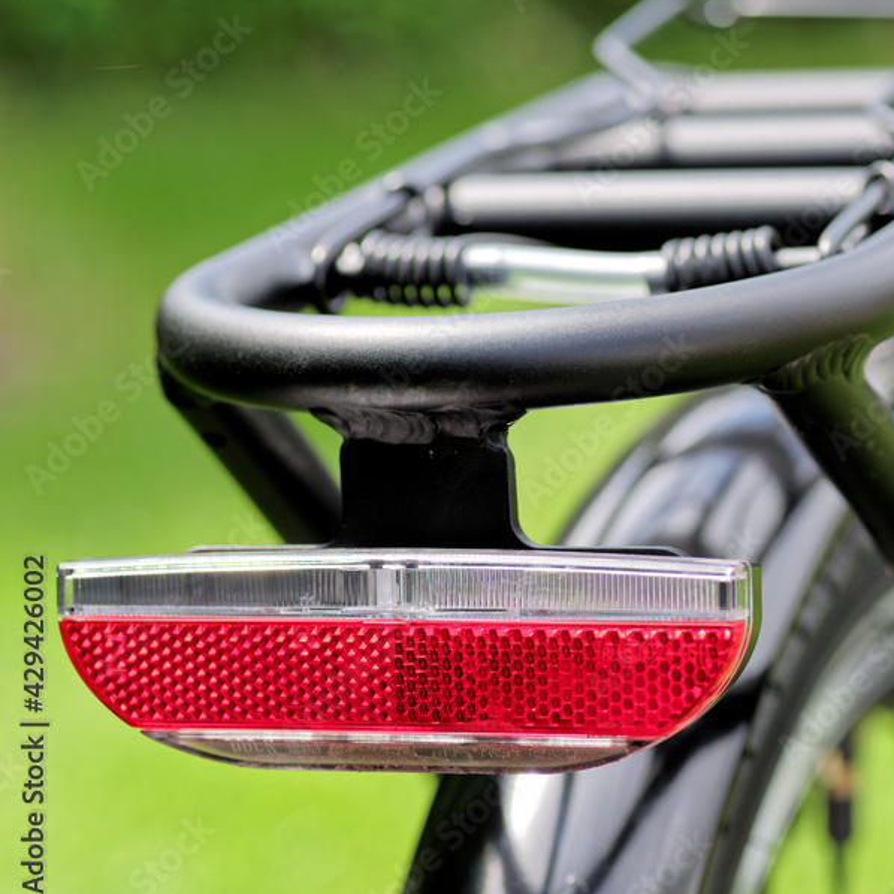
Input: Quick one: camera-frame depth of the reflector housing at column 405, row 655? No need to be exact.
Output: 38 cm.
